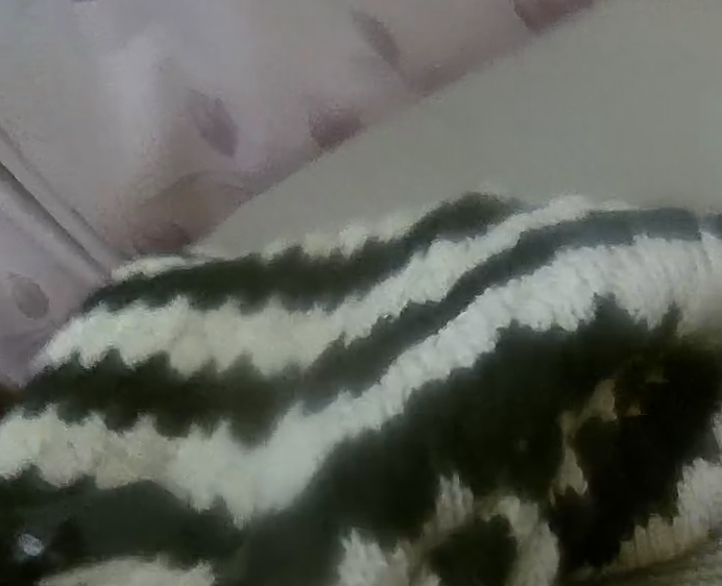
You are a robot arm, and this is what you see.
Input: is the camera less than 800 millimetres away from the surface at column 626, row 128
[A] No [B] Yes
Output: B
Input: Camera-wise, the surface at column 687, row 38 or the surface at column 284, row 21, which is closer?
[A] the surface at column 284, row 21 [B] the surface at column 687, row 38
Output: B
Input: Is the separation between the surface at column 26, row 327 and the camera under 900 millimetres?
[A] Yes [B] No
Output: B
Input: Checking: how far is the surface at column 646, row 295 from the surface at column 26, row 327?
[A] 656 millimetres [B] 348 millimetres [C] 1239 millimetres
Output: C
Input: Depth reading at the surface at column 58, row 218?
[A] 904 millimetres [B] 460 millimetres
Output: A
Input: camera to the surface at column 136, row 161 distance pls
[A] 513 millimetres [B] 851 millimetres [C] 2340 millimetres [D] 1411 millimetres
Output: B
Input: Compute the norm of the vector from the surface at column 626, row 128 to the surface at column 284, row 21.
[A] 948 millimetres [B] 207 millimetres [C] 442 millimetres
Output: C
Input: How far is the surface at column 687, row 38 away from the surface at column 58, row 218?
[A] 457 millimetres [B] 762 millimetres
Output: B
